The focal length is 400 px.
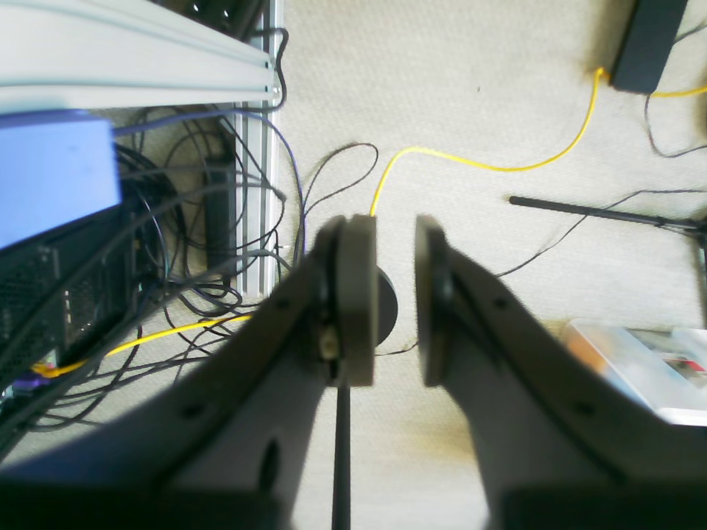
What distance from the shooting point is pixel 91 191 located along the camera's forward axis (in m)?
0.19

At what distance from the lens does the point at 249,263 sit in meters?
0.76

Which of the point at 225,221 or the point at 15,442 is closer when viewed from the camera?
the point at 15,442

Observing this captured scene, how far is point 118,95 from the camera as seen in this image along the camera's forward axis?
0.24 metres

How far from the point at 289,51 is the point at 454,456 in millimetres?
975

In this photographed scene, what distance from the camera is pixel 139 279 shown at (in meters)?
0.72

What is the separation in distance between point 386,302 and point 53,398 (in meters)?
0.53

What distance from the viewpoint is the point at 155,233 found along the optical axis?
0.72 m

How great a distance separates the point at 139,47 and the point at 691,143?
0.91 m

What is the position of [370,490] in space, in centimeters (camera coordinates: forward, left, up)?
(105.9, -4.6, -59.4)

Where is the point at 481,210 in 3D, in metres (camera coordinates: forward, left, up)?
(0.760, -0.248, 0.106)

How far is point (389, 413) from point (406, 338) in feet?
0.69

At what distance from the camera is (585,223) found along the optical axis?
0.77m

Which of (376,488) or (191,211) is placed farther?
(376,488)

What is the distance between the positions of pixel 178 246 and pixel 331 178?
303 mm

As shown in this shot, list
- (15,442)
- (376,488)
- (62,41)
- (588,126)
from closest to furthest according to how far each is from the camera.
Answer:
(62,41), (15,442), (588,126), (376,488)

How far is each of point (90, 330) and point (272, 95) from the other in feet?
1.42

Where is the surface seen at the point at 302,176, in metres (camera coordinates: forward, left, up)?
(0.733, 0.089, 0.158)

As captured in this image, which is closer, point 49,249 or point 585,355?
point 49,249

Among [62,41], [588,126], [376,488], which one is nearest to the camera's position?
[62,41]

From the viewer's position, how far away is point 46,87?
18.6cm

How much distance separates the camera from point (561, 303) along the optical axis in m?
0.84

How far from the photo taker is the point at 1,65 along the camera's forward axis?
162mm
